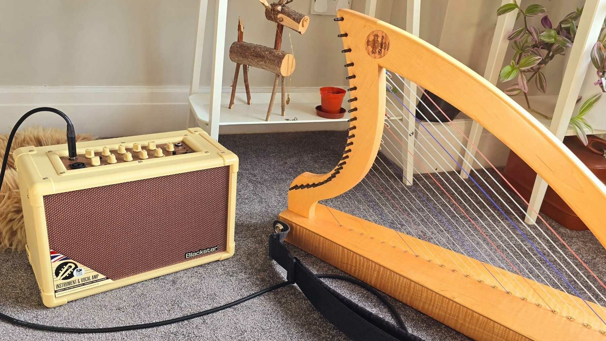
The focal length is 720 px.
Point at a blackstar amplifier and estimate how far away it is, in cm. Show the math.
Pixel: (125, 209)
Edges: (27, 233), (234, 184)
Size in pixels = sqrt((234 - 27)^2 + (233 - 184)^2) = 213 px
Real size ≈ 34.7 cm
Distance = focal length * real size / size in pixels = 720 * 34.7 / 213 = 117.3 cm
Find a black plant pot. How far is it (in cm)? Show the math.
Pixel: (434, 109)
Edges: (417, 105), (458, 114)
Size in pixels = sqrt((458 - 417)^2 + (114 - 105)^2) = 42 px
Real size ≈ 9.9 cm
Distance = focal length * real size / size in pixels = 720 * 9.9 / 42 = 169.7 cm
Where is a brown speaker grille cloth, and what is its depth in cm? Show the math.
Pixel: (140, 222)
Edges: (49, 237), (227, 208)
Size in pixels = sqrt((227 - 49)^2 + (237 - 208)^2) = 180 px
Real size ≈ 29.7 cm
Distance = focal length * real size / size in pixels = 720 * 29.7 / 180 = 118.8 cm
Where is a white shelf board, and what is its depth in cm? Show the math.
Pixel: (259, 109)
Edges: (190, 106), (349, 115)
Size in pixels = sqrt((349 - 190)^2 + (115 - 106)^2) = 159 px
Real size ≈ 36.0 cm
Distance = focal length * real size / size in pixels = 720 * 36.0 / 159 = 163.0 cm
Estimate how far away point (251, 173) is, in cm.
164.5
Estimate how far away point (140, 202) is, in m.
1.17
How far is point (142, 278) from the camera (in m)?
1.23
